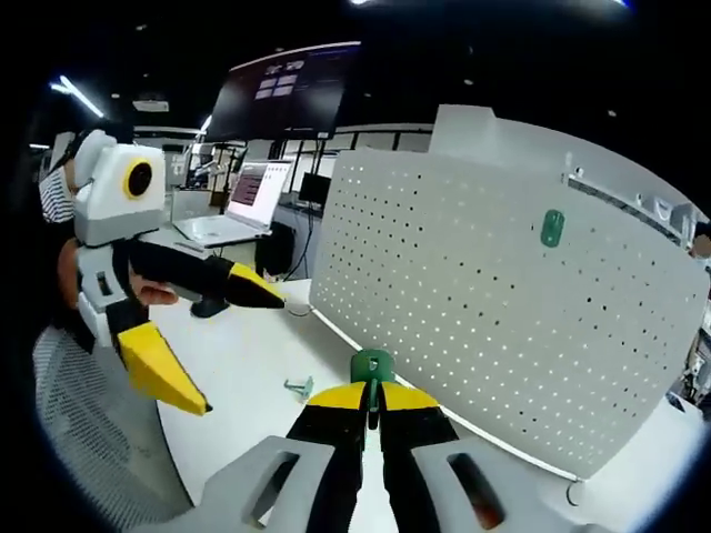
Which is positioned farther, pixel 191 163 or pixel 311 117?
pixel 191 163

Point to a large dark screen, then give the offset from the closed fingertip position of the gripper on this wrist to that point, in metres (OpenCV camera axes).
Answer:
(282,93), offset (-0.279, -0.610, 0.408)

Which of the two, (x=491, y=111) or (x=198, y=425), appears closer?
(x=198, y=425)

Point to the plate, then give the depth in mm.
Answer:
(552, 228), 211 mm

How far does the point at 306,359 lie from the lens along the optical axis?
0.39 metres

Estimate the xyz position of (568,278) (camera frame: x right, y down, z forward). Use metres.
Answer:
(0.232, 0.007, 0.202)

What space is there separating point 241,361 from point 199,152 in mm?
5897

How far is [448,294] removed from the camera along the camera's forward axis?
1.038ft

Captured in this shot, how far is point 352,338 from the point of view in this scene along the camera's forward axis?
1.502 feet

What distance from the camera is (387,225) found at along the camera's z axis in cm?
38.2

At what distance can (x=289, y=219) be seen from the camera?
2631 millimetres

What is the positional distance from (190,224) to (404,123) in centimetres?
390.9

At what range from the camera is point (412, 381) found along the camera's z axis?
365mm

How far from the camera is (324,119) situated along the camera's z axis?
524 mm

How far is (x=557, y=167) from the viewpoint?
1.78 meters

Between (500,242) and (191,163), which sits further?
(191,163)

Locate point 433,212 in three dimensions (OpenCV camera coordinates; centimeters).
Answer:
(9.3, -8.6, 32.3)

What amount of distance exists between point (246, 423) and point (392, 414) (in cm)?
26.2

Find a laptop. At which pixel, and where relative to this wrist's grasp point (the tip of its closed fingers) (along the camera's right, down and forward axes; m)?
(239, 205), offset (-0.507, -0.310, 0.649)

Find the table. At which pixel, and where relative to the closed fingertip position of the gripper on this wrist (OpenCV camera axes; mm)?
[239,366], offset (-219, 96, 186)

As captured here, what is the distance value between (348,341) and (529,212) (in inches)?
15.59
